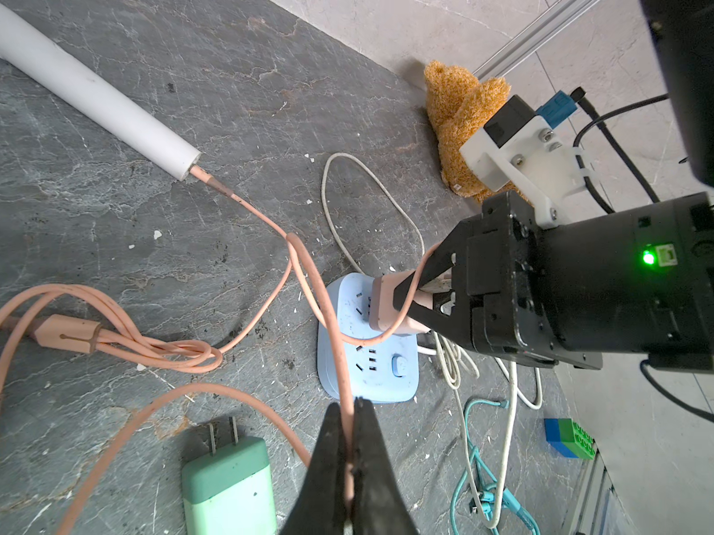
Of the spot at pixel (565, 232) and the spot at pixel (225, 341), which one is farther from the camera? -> The spot at pixel (225, 341).
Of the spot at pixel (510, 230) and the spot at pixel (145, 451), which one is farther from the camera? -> The spot at pixel (145, 451).
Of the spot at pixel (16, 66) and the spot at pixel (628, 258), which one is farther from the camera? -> The spot at pixel (16, 66).
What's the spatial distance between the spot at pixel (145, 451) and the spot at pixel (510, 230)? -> 209 millimeters.
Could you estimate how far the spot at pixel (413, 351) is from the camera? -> 284 millimeters.
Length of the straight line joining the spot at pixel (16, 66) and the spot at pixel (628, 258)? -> 321 millimeters.
